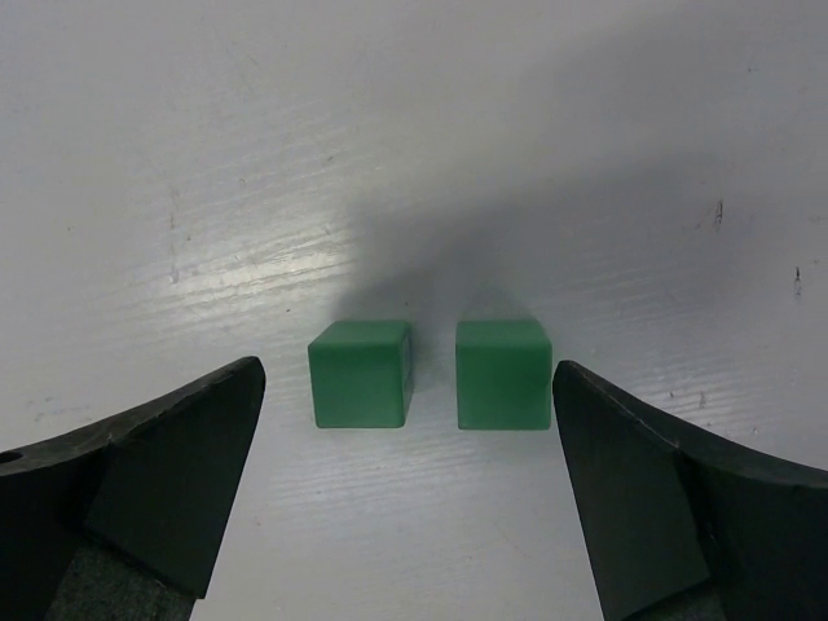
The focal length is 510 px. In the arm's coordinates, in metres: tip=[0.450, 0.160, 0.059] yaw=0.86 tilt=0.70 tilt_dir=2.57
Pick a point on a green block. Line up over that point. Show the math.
Green block: at (505, 356)
Where the gripper would land: (415, 351)
Gap right in the image: about 0.029 m
Gap up in the image: about 0.002 m
Image right, in the arm's axes = (cos(yaw), sin(yaw)) = (cos(0.86), sin(0.86)) = (0.652, 0.758)
Image up, in the arm's axes = (-sin(yaw), cos(yaw)) = (-0.758, 0.652)
Move = gap right * image right + gap up * image up = 0.029 * (0.652, 0.758) + 0.002 * (-0.758, 0.652) = (0.017, 0.023) m
New position = tip + move = (0.450, 0.160) + (0.017, 0.023) = (0.467, 0.183) m
Distance to move = sqrt(0.017^2 + 0.023^2) = 0.029 m
Lined up already (within 0.02 m)? 0.029 >= 0.02, so no
